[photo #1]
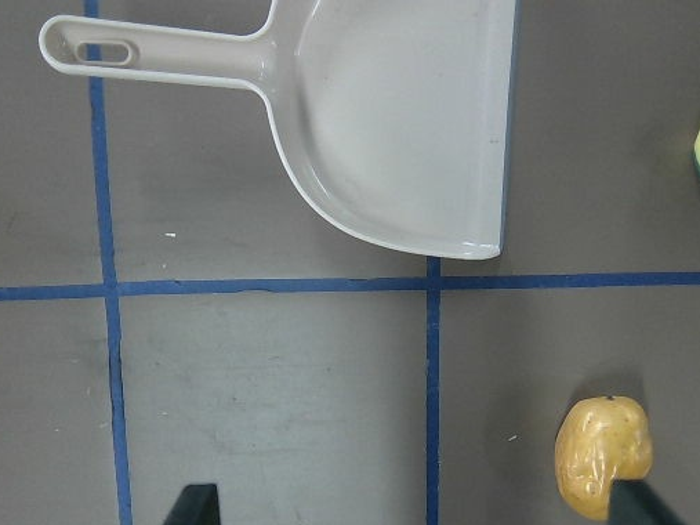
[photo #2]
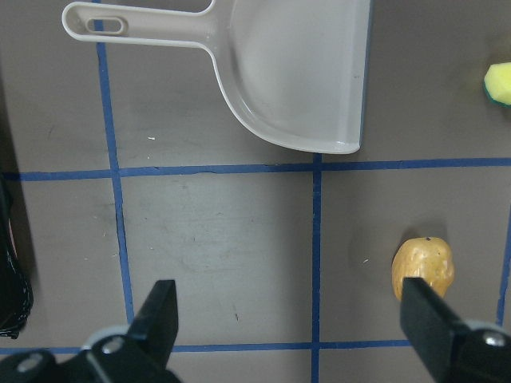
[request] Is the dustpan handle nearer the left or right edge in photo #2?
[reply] left
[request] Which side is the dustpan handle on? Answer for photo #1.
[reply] left
